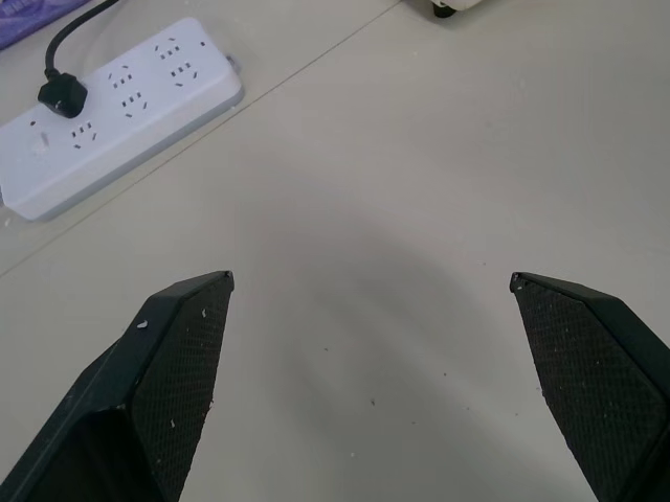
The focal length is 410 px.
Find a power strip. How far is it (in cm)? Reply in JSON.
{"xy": [116, 110], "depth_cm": 29.1}
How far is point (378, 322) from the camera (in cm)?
20.3
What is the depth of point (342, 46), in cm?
30.8
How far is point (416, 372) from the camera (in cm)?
18.3
